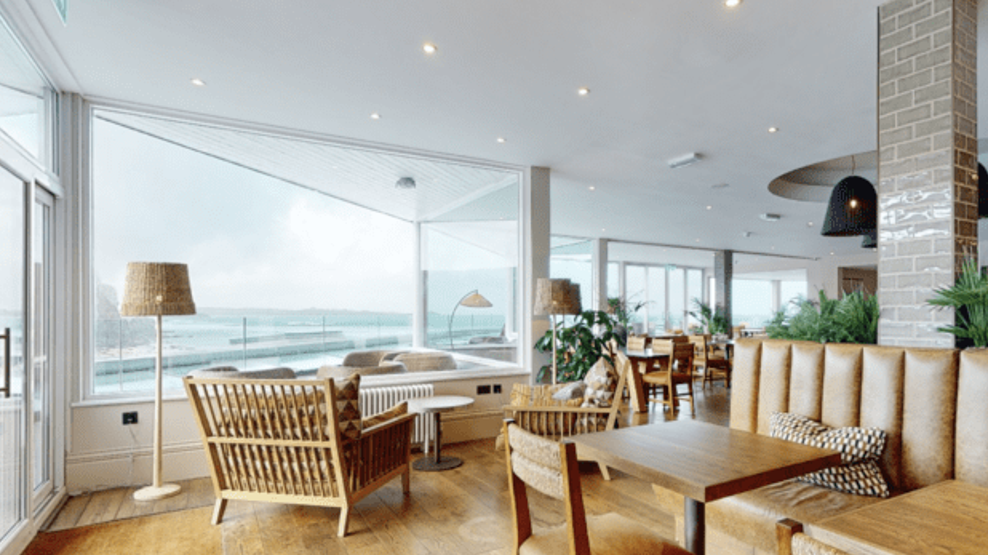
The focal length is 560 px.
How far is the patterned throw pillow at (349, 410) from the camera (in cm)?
311.1
